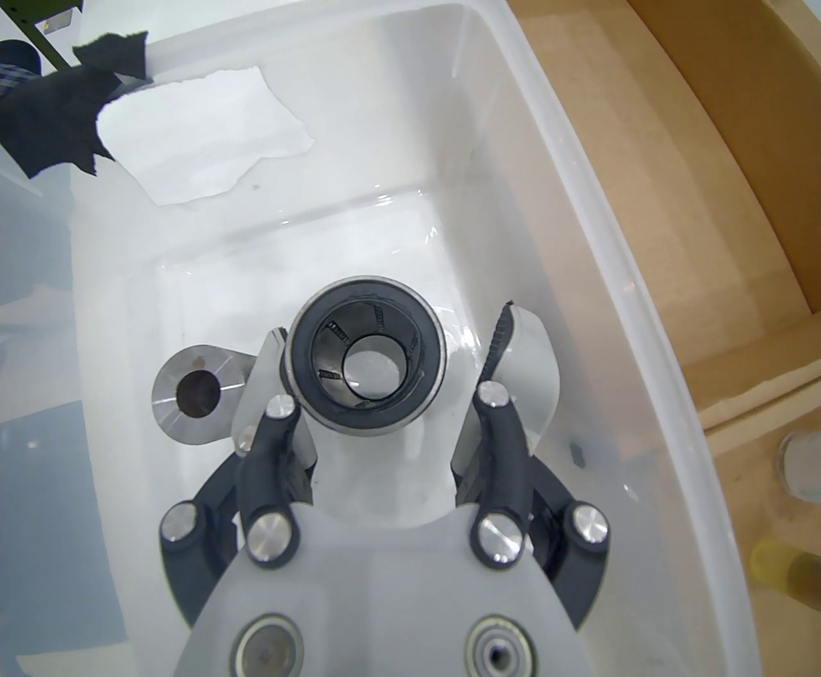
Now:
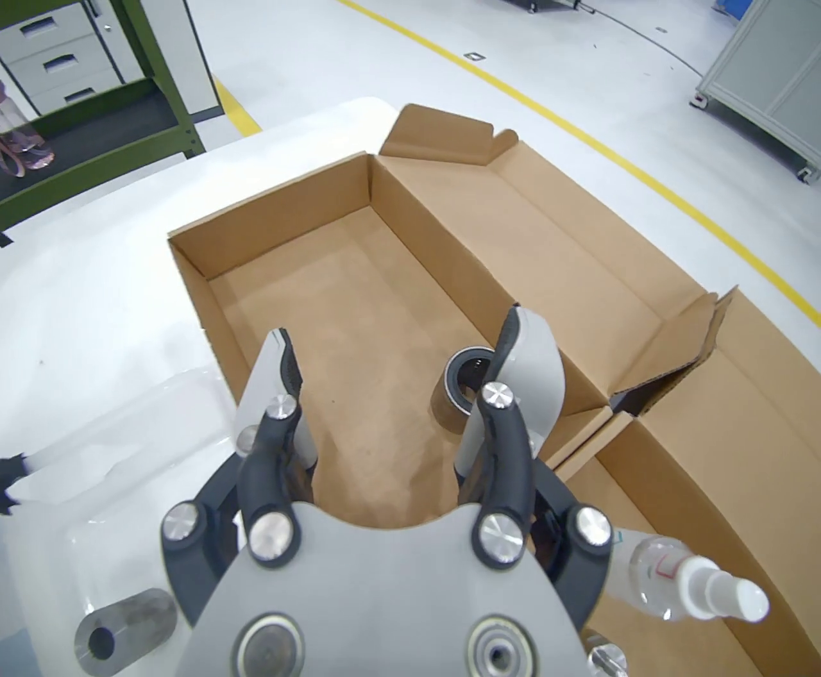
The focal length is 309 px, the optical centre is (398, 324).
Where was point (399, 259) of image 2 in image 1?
[646, 52]
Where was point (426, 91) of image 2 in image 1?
out of view
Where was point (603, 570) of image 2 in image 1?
on the gripper
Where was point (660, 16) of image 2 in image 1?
out of view
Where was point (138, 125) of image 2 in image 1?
out of view
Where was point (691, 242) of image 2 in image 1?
out of view
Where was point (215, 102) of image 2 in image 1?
out of view
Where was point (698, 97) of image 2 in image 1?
out of view
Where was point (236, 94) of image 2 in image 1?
out of view
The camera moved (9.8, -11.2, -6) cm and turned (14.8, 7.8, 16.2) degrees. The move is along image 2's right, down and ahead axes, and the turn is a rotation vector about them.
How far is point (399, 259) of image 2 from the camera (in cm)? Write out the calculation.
Match in image 1: (646, 52)
Lens distortion: too large to triangulate
Estimated depth ≈ 33.6 cm
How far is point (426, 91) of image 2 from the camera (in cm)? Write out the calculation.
Match in image 1: out of view, so can't triangulate
Estimated depth ≈ 167.7 cm
